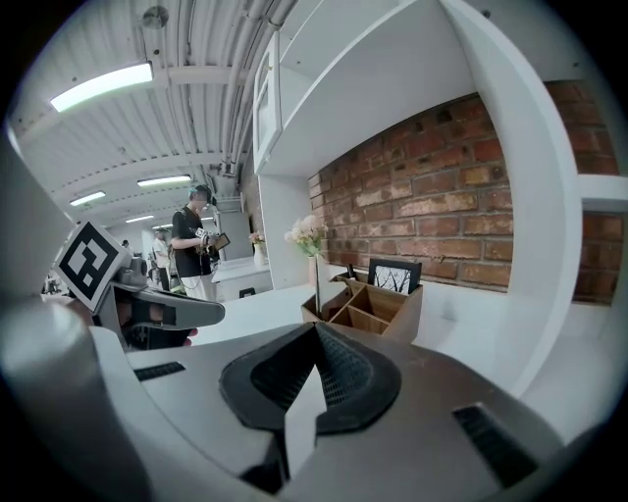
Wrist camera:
Verify: the spot at pixel column 410, row 152 has smaller depth from the camera than the spot at pixel column 373, row 220.
=> yep
Need depth of the spot at pixel column 213, row 181 from the camera.
=> 313.7 cm
please estimate depth for the spot at pixel column 226, row 283
=> 103.2 cm
Which object has the greater depth, the spot at pixel column 346, row 185 or the spot at pixel column 389, row 282?
=> the spot at pixel column 346, row 185
